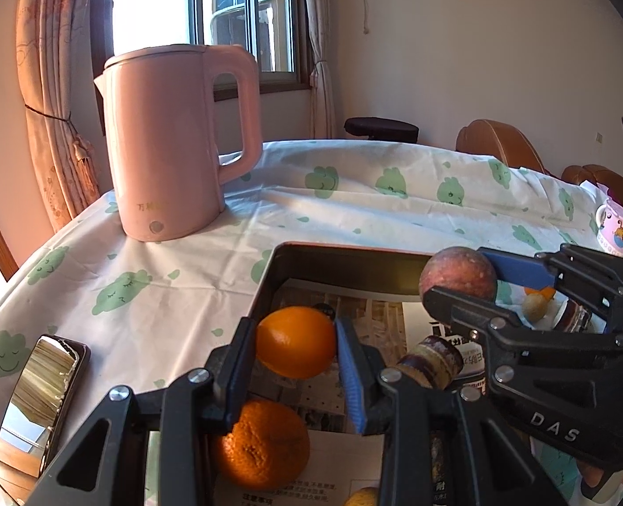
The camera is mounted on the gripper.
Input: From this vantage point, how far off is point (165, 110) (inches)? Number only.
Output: 8.2
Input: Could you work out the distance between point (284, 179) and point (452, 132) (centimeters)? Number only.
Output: 234.4
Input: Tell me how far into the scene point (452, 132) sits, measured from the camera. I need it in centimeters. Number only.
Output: 201.7
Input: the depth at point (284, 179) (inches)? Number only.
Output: 13.8
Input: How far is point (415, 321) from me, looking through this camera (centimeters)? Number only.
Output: 18.5
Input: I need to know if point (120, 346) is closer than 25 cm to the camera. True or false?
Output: True
